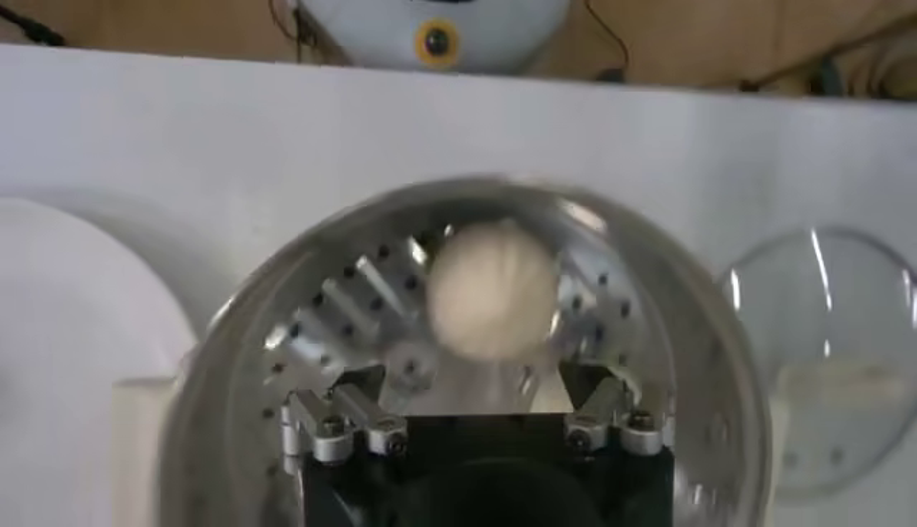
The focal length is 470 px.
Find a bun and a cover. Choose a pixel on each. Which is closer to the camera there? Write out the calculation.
Bun: pixel (490, 291), depth ≈ 23.6 cm
Cover: pixel (831, 358), depth ≈ 48.4 cm
Comparison: 23.6 < 48.4
Closer: bun
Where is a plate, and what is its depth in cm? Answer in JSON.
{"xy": [72, 345], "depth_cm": 38.9}
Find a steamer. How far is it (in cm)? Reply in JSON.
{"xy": [674, 345], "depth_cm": 28.5}
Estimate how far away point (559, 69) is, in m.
1.168
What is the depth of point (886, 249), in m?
0.483
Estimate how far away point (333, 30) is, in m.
0.879
